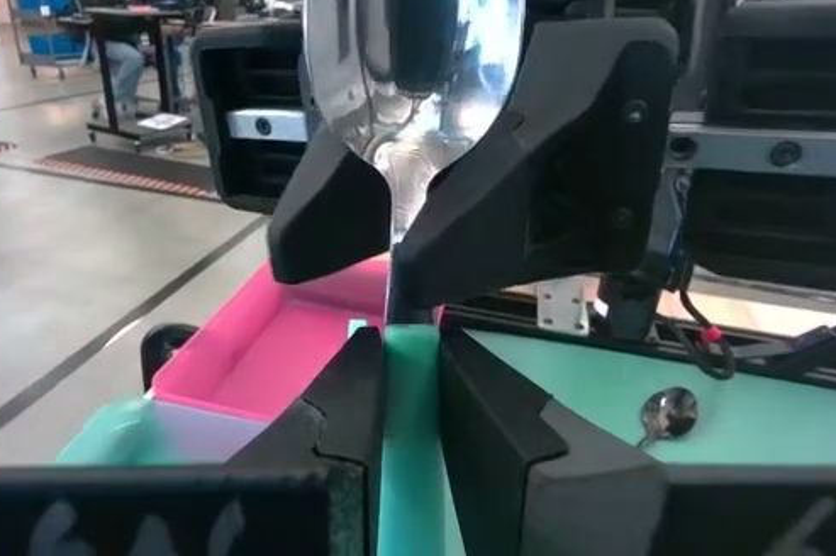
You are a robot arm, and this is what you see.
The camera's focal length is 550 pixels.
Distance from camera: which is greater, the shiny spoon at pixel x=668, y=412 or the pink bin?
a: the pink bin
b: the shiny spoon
a
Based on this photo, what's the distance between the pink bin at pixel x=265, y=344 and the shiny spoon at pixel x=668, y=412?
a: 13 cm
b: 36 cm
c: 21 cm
b
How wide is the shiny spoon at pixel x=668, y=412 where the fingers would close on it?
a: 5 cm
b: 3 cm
a
